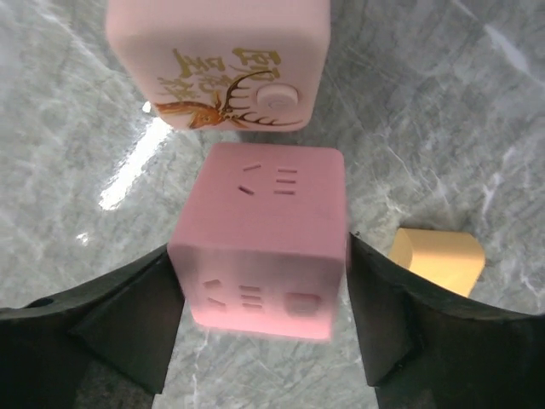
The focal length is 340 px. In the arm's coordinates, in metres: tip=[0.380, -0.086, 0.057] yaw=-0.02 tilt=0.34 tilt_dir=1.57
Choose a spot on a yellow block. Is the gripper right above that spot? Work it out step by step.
Yellow block: pixel (438, 258)
Where the gripper would land: (266, 244)
Gap right in the picture ~ 0.093 m
Gap up in the picture ~ -0.026 m
Picture right, in the arm's axes = (cos(yaw), sin(yaw)) = (cos(-0.02), sin(-0.02)) = (1.000, -0.020)
Picture up, in the arm's axes = (-sin(yaw), cos(yaw)) = (0.020, 1.000)
Move = gap right * picture right + gap up * picture up = 0.093 * (1.000, -0.020) + (-0.026) * (0.020, 1.000) = (0.092, -0.028) m
Goal = tip + move = (0.380, -0.086) + (0.092, -0.028) = (0.472, -0.114) m
Length of the move = sqrt(0.092**2 + (-0.028)**2) = 0.096 m
Lined up (within 0.02 m)? 0.096 >= 0.02, so no
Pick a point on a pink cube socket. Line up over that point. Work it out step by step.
Pink cube socket: pixel (266, 239)
Where the gripper would land: (266, 244)
Gap right in the picture ~ 0.002 m
Gap up in the picture ~ 0.026 m
Picture right, in the arm's axes = (cos(yaw), sin(yaw)) = (cos(-0.02), sin(-0.02)) = (1.000, -0.020)
Picture up, in the arm's axes = (-sin(yaw), cos(yaw)) = (0.020, 1.000)
Move = gap right * picture right + gap up * picture up = 0.002 * (1.000, -0.020) + 0.026 * (0.020, 1.000) = (0.003, 0.026) m
Goal = tip + move = (0.380, -0.086) + (0.003, 0.026) = (0.383, -0.060) m
Length of the move = sqrt(0.003**2 + 0.026**2) = 0.026 m
Lined up before moving (within 0.02 m)? 0.026 >= 0.02, so no
